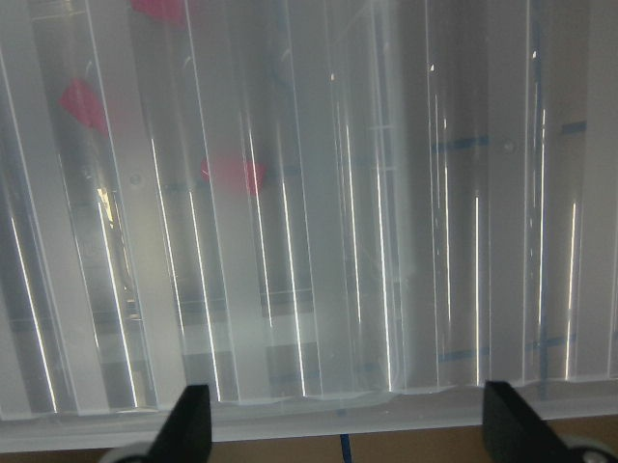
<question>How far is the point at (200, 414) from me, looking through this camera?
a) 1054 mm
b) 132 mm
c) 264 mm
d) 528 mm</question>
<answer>b</answer>
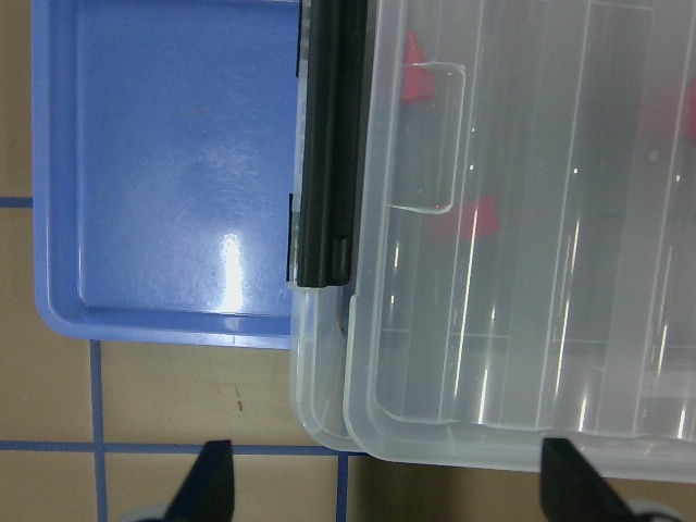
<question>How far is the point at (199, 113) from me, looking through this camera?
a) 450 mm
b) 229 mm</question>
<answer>a</answer>
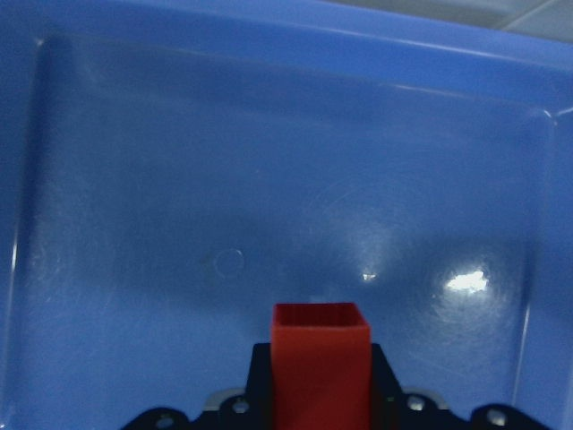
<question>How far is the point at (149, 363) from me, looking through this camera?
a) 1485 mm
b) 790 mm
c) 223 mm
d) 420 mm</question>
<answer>c</answer>
